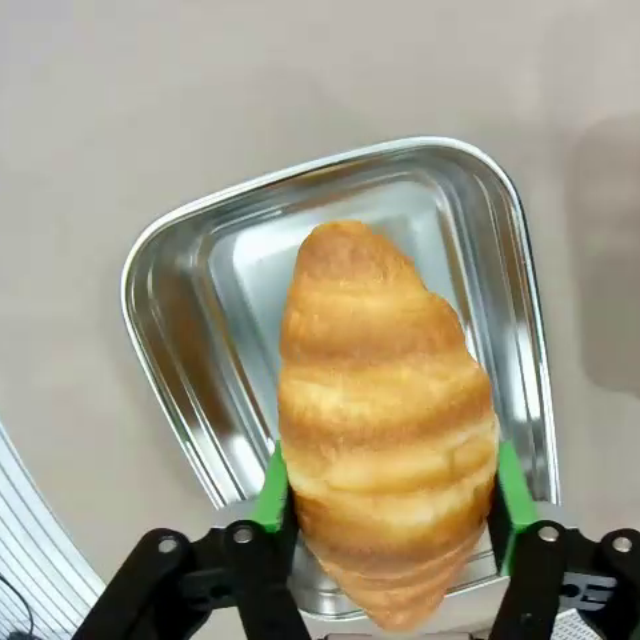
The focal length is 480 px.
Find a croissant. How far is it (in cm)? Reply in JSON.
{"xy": [382, 412], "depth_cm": 11.0}
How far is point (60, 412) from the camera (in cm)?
20.2
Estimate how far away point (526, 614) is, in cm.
7.4
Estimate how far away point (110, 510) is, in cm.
22.5
